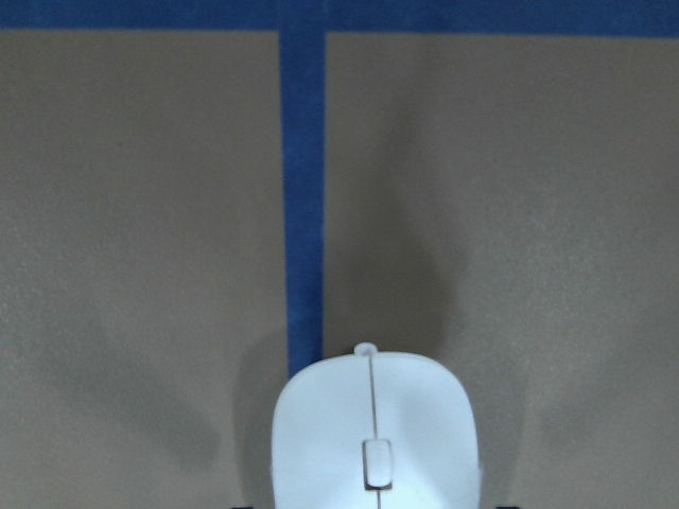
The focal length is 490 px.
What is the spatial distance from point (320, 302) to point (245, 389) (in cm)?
3.6

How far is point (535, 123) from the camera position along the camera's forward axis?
4.55 inches

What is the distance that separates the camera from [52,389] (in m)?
0.139

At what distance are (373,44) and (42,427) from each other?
141 mm

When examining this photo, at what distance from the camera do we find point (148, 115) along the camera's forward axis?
0.110 m

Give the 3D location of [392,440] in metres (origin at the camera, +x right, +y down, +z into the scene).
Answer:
(0.014, 0.048, 0.129)

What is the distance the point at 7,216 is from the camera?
0.118 metres

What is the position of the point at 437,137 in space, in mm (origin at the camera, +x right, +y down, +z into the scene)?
(23, -28, 116)

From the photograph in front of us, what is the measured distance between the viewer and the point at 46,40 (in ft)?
0.336

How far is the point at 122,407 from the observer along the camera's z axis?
0.143m

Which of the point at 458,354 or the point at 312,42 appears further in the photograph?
the point at 458,354

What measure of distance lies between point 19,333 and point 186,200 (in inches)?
2.38

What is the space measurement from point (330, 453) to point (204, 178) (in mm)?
77

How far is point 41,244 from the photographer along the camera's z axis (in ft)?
0.397

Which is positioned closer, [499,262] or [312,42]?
[312,42]

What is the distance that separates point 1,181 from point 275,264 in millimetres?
66

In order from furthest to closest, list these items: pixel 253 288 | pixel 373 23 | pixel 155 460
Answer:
pixel 155 460 → pixel 253 288 → pixel 373 23

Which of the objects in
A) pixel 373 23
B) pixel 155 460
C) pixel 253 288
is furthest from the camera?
pixel 155 460

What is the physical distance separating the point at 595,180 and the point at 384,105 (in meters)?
0.057

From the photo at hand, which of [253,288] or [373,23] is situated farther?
[253,288]

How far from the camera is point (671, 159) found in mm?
121

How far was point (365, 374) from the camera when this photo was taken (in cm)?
12.8

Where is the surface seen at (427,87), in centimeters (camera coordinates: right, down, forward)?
(2.0, -3.8, 11.1)
